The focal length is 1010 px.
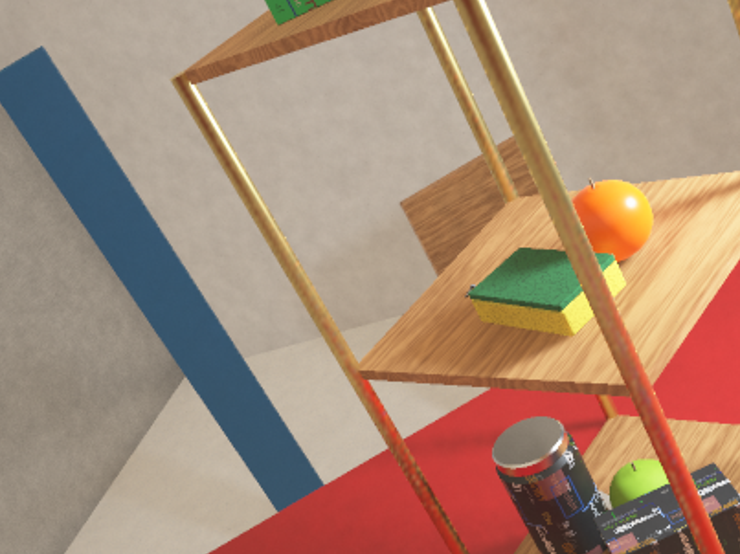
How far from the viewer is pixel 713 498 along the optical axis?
91.9 centimetres

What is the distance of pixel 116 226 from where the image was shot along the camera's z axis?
92.72 inches

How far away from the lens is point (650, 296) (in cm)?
79.6

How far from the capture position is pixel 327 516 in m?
1.308

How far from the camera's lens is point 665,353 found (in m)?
0.730

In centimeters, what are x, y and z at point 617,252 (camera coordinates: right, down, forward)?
(20.2, -2.0, 83.7)

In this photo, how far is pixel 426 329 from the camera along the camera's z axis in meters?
0.922

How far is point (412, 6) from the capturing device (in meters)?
0.622

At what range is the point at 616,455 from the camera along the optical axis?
3.720ft

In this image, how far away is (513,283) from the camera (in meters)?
0.850
